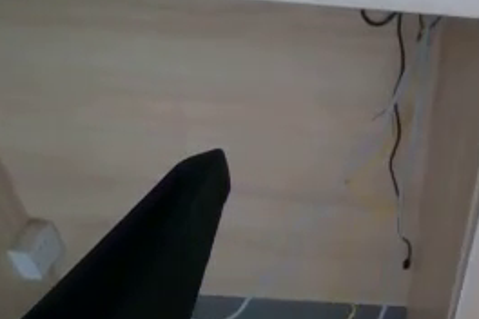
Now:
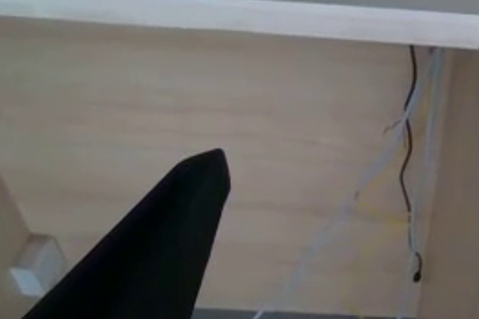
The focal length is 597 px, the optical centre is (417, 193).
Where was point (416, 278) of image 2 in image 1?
[405, 265]
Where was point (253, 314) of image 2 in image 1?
[241, 300]
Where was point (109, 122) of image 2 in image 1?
[106, 107]
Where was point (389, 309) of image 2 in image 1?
[378, 296]
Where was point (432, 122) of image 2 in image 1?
[419, 109]
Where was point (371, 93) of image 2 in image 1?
[360, 80]
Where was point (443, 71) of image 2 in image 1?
[432, 56]
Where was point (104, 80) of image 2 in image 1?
[101, 66]
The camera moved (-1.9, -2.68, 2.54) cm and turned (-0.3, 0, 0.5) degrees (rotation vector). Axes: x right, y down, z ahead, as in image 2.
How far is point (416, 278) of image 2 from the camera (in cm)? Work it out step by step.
Match in image 1: (405, 265)
Lens distortion: small
Corrected for the turn = (405, 265) rotated by (0.3, 0, -0.5) degrees = (406, 262)
Disparity in y = 262 - 278 = -16 px
Pixels from centre = 262 - 193 = 69 px
Depth = (focal length * move down - pixels from centre * move ahead) / disparity = (597 * (-2.68) - 69 * 2.54) / (-16) = (-1599.96 - 175.26) / (-16) = -1775.22 / (-16) = 111.0 cm
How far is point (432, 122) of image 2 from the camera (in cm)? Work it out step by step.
Match in image 1: (419, 109)
Lens distortion: small
Corrected for the turn = (419, 109) rotated by (0.3, 0, -0.5) degrees = (418, 106)
Disparity in y = 106 - 122 = -16 px
Pixels from centre = 106 - 193 = -87 px
Depth = (focal length * move down - pixels from centre * move ahead) / disparity = (597 * (-2.68) - (-87) * 2.54) / (-16) = (-1599.96 - (-220.98)) / (-16) = -1378.98 / (-16) = 86.2 cm
